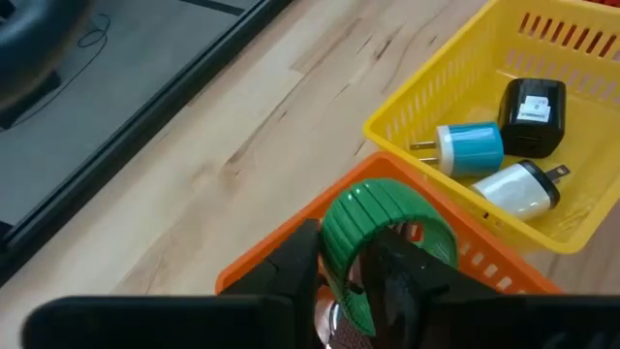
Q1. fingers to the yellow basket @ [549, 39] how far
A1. 20.8 centimeters.

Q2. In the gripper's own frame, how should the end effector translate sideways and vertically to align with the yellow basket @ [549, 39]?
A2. Right by 14.7 centimeters, up by 7.1 centimeters.

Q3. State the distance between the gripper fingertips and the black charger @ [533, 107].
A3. 15.4 centimeters.

